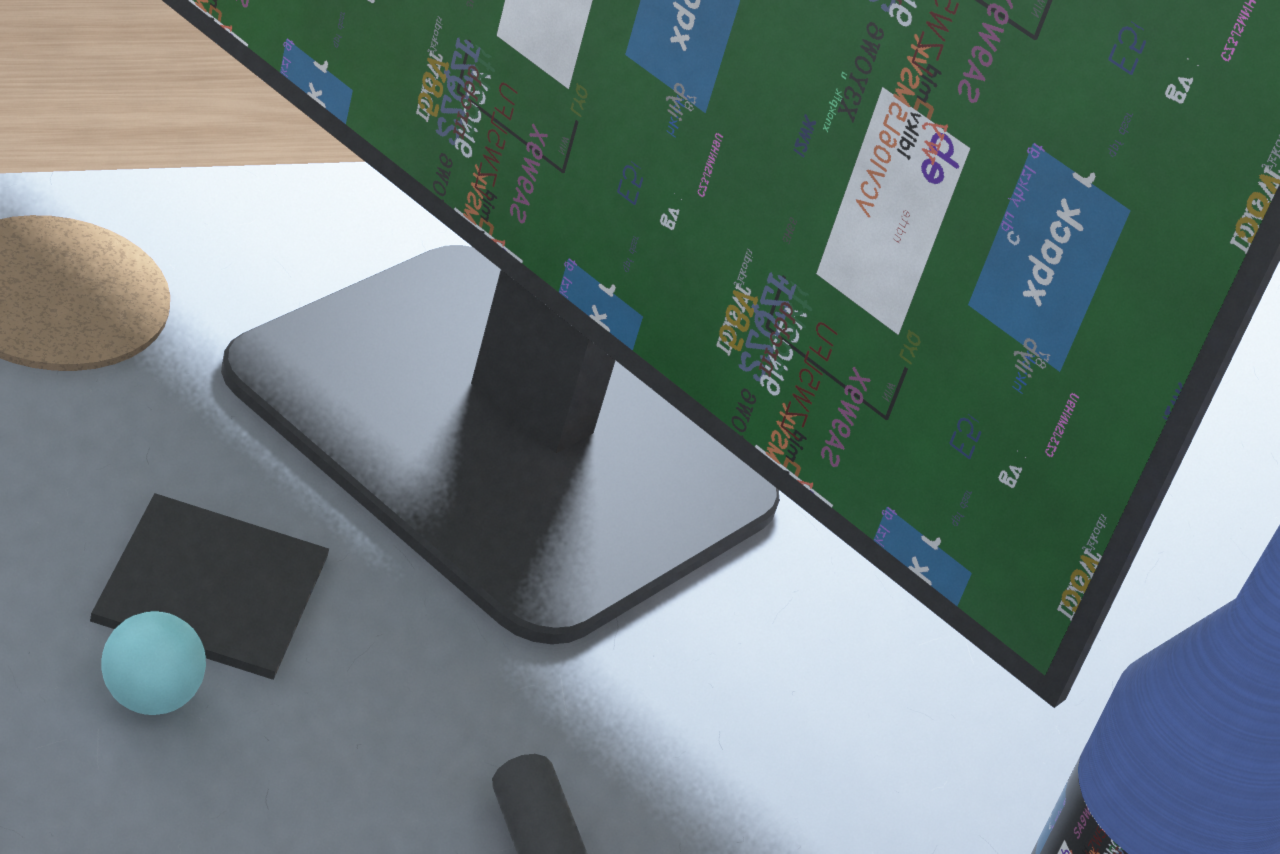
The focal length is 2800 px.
The distance from the camera to the tile at (215, 582) is 114 centimeters.
Measured from the camera, the ball at (153, 663) is 106 centimeters away.
Of the spot at (262, 72) and the monitor at (783, 278), the one farther from the camera is the spot at (262, 72).
